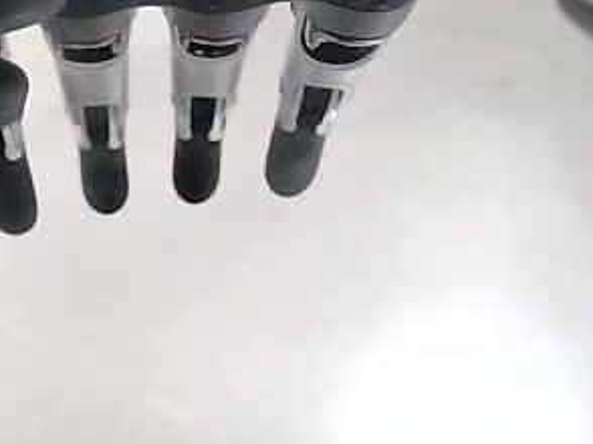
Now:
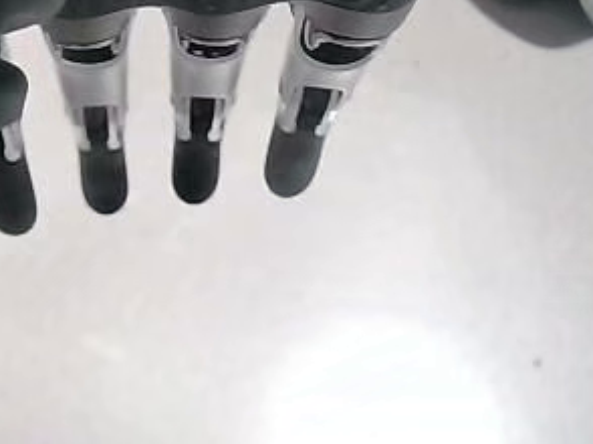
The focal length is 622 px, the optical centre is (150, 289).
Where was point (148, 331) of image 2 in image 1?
[219, 360]
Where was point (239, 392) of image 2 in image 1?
[307, 423]
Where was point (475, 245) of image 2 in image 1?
[558, 277]
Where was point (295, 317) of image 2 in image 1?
[365, 350]
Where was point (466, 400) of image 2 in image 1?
[543, 439]
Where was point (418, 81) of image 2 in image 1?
[502, 102]
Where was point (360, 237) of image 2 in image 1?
[434, 268]
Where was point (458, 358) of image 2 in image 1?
[536, 395]
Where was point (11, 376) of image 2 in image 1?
[90, 400]
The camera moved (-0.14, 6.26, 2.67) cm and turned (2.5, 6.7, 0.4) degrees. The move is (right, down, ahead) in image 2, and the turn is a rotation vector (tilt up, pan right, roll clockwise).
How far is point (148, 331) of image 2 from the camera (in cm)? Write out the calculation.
Same point in image 1: (219, 360)
Lens distortion: small
Corrected for the turn = (219, 360) rotated by (-2.5, -6.7, -0.4) degrees = (147, 387)
Parallax in y = 387 − 331 = 56 px
Pixels from centre = 387 − 289 = 98 px
Depth = (focal length × move down − pixels from centre × move ahead) / parallax = (622 × 6.26 − 98 × 2.67) / 56 = (3893.72 − 261.66) / 56 = 3632.06 / 56 = 64.9 cm
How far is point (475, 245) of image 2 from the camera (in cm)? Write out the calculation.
Same point in image 1: (558, 277)
Lens distortion: small
Corrected for the turn = (558, 277) rotated by (-2.5, -6.7, -0.4) degrees = (461, 302)
Parallax in y = 302 − 245 = 57 px
Pixels from centre = 302 − 289 = 13 px
Depth = (focal length × move down − pixels from centre × move ahead) / parallax = (622 × 6.26 − 13 × 2.67) / 57 = (3893.72 − 34.71) / 57 = 3859.01 / 57 = 67.7 cm
